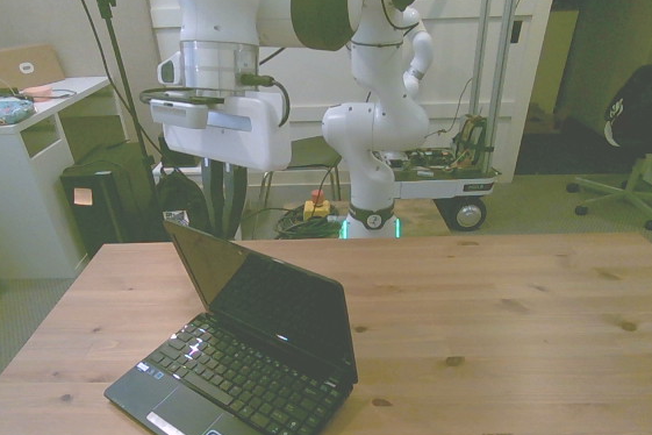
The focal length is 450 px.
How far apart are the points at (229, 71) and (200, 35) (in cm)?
4.3
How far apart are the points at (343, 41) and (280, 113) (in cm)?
13.8
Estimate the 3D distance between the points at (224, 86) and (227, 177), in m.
0.103
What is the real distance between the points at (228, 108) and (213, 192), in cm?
11.5
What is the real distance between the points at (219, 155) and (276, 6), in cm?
17.4
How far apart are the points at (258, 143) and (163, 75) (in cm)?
16.2
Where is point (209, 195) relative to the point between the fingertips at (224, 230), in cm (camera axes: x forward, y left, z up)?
-1.8, 1.6, 4.3
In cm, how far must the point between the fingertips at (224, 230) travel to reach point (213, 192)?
5.1
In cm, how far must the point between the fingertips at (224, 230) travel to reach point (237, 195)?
6.0
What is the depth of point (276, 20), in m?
0.513
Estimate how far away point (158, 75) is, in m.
0.542
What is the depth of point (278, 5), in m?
0.501
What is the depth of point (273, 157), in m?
0.479
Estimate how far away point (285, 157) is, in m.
0.492
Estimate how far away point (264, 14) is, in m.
0.514
